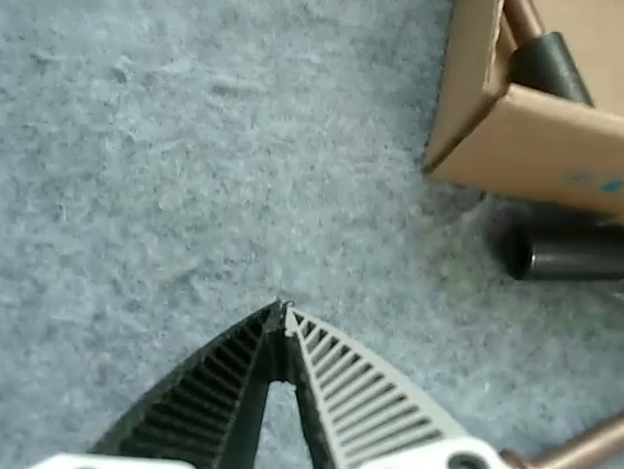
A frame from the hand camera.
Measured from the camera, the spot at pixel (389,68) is 177 mm away.
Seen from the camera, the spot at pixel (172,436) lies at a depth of 84 mm.
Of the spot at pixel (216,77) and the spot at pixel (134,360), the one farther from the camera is the spot at pixel (216,77).
